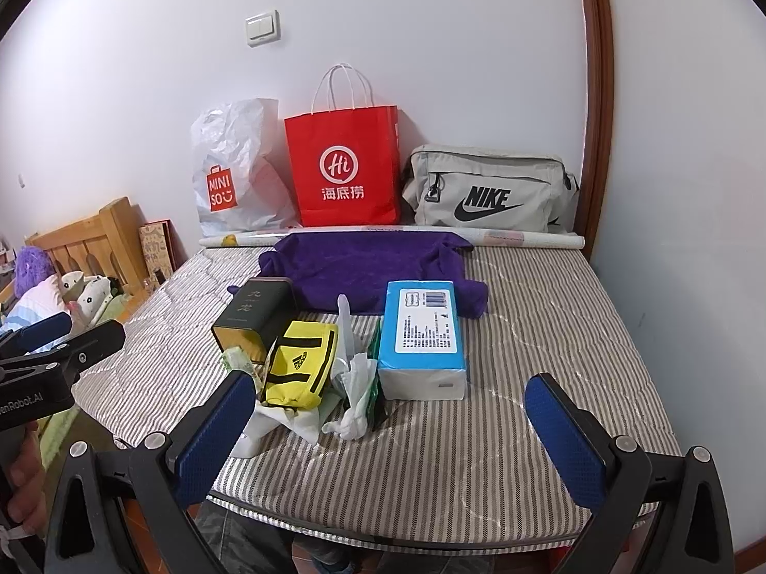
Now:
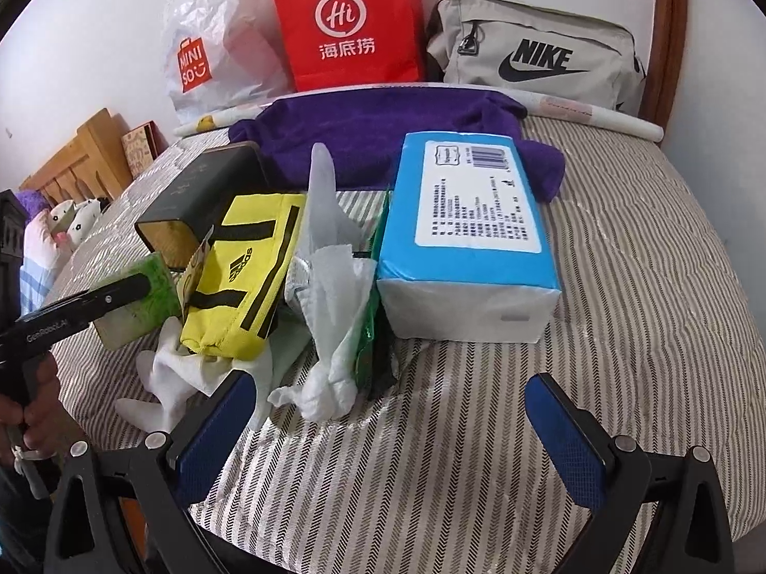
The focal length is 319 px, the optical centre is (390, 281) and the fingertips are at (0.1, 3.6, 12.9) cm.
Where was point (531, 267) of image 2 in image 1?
[451, 360]
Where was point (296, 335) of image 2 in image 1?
[332, 396]
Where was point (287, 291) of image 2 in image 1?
[332, 374]
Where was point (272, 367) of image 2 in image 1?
[319, 413]
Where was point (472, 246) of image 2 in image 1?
[422, 351]
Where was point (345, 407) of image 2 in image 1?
[362, 432]
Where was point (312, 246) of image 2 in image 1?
[345, 353]
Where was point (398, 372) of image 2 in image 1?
[388, 417]
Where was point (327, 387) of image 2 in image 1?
[354, 420]
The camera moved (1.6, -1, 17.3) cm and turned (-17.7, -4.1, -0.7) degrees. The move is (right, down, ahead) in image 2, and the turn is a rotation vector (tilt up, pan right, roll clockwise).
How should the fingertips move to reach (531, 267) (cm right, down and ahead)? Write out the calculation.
In image 1: (451, 360)
Lens distortion: too large to triangulate
Estimated depth ≈ 13.9 cm
Right of the camera ≈ 6.6 cm
Down from the camera ≈ -0.6 cm
Offset = (right, down, depth) − fingertips = (6.6, -0.6, 13.9) − (0.1, 3.6, 12.9) = (6.5, -4.2, 1.0) cm
Is that point where the fingertips would close? no
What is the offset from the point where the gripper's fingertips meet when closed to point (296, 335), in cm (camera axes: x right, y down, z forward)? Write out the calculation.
In image 1: (332, 396)
Lens distortion: small
Corrected for the turn = (332, 396) rotated by (17.7, 4.1, 0.7) degrees = (357, 292)
Parallax in x = 357 − 296 = 61 px
Pixels from centre = 357 − 390 = -33 px
Depth = (focal length × move right − pixels from centre × move ahead) ÷ parallax = (319 × 1.6 − (-33) × 17.3) ÷ 61 = (510.4 − (-570.9)) ÷ 61 = 1081.3 ÷ 61 = 17.7 cm
Right of the camera ≈ -5.4 cm
Down from the camera ≈ 3.2 cm
Offset = (right, down, depth) − fingertips = (-5.4, 3.2, 17.7) − (0.1, 3.6, 12.9) = (-5.5, -0.4, 4.8) cm
Is that point where the fingertips would close? no
